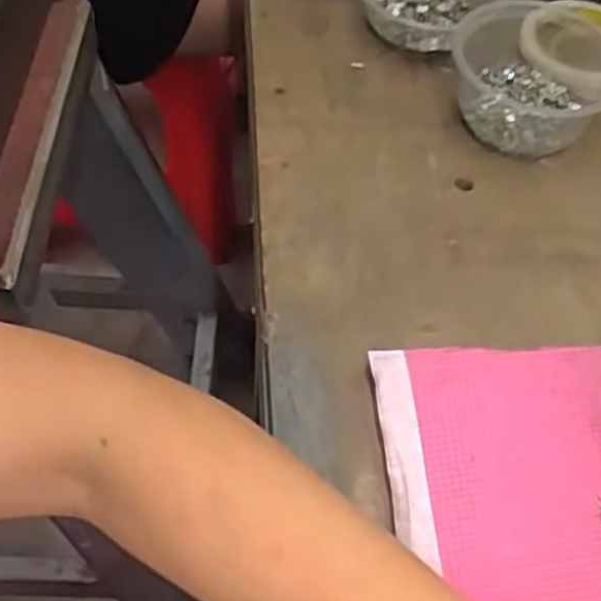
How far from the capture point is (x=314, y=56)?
596mm

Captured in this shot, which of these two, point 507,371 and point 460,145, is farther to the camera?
point 460,145

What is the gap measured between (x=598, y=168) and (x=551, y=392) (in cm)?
19.5

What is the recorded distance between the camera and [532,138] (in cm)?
54.7

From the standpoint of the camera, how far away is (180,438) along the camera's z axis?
32.1 centimetres

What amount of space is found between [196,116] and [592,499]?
83.3cm

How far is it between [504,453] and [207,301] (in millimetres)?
701

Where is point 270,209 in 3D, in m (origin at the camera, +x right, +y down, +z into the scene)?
(-0.019, -0.059, 0.515)

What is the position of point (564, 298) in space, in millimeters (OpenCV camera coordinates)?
(162, -1, 493)

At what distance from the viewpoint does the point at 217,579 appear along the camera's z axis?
1.046 ft

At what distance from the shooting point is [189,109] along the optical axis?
1098 mm

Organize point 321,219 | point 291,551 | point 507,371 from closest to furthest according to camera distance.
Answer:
point 291,551 < point 507,371 < point 321,219

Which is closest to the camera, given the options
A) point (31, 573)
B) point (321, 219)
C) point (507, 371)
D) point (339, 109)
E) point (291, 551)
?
point (291, 551)

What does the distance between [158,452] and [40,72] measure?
0.41 meters

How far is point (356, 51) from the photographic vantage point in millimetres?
595

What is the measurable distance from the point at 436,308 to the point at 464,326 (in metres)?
0.02

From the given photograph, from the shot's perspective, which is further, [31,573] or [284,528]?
[31,573]

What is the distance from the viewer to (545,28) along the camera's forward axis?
2.007 ft

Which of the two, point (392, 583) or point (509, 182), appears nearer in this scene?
point (392, 583)

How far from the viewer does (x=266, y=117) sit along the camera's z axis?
1.840 ft

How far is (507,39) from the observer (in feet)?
1.92

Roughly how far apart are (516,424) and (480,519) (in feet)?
0.18

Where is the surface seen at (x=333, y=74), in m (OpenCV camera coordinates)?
(0.024, -0.167, 0.589)
